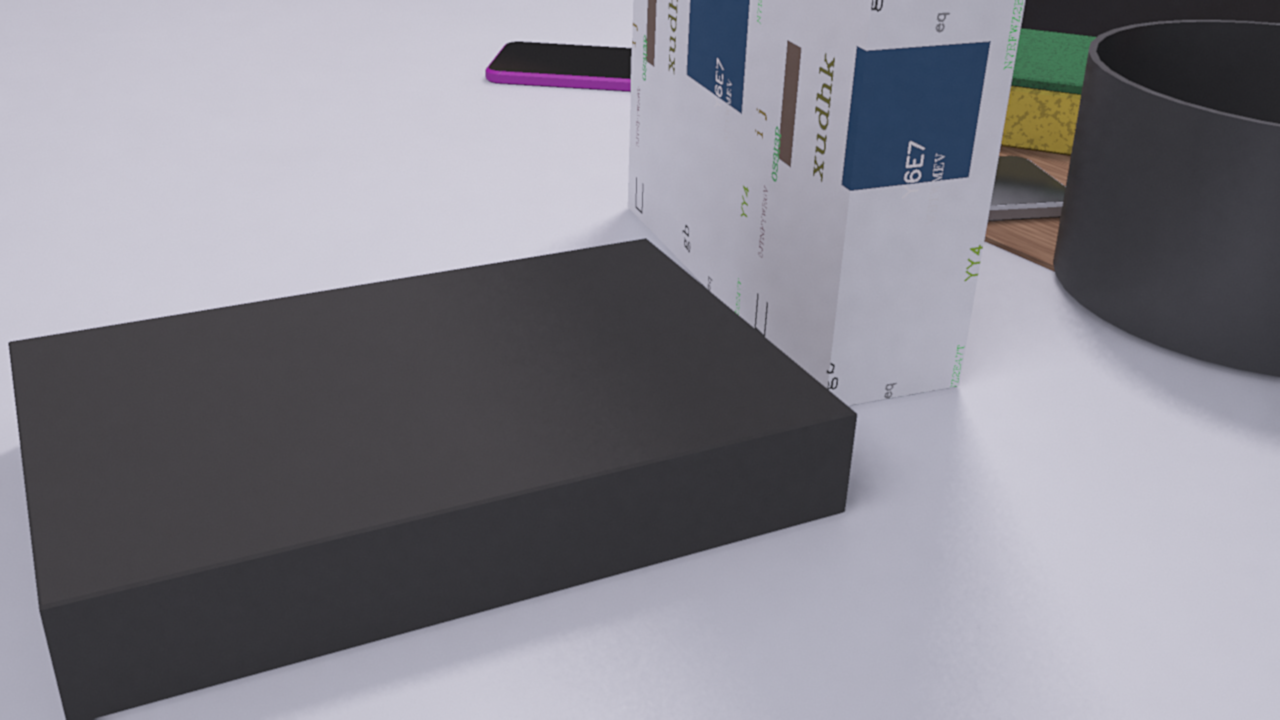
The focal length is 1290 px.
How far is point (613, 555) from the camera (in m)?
0.37
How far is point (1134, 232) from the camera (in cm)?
50.0
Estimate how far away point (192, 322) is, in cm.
42.3
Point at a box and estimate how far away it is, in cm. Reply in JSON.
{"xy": [395, 461], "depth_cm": 35.4}
